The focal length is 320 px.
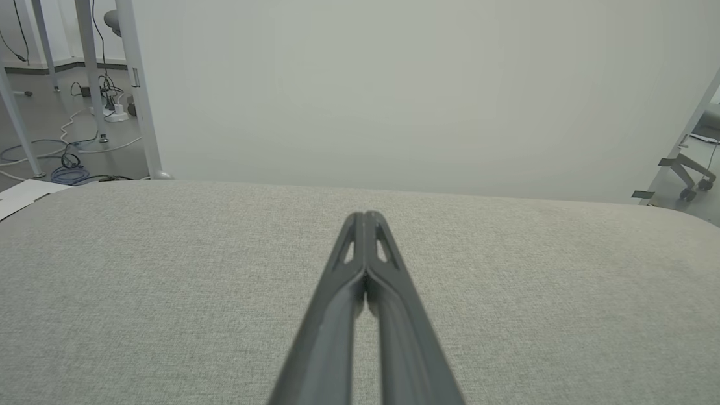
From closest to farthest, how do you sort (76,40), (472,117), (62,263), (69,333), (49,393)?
(49,393), (69,333), (62,263), (472,117), (76,40)

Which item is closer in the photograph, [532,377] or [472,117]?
[532,377]

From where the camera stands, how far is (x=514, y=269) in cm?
32.9

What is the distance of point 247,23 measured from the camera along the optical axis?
54.1cm

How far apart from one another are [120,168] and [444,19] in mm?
1265

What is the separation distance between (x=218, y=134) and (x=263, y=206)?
1.127ft

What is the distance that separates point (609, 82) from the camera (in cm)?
64.7

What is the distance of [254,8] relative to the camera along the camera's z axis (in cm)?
52.9

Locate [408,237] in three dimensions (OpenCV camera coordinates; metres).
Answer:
(0.055, 0.039, 0.356)

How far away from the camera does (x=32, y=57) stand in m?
2.13

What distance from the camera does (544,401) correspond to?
0.22 metres

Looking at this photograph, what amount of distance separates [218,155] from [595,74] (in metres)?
0.79

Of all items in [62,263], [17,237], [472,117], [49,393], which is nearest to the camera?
[49,393]

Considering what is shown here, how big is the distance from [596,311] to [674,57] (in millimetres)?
671

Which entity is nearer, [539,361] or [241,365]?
[241,365]

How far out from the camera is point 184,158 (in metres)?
0.67

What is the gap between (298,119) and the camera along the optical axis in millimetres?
638

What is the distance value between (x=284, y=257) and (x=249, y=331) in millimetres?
84

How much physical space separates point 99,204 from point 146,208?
6.2 centimetres

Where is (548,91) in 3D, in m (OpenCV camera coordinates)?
(0.386, -0.227, 0.648)

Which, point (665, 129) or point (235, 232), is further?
point (665, 129)

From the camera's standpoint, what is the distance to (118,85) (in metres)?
2.06

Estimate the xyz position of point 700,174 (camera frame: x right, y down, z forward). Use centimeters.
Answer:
(191.9, -15.5, 174.3)
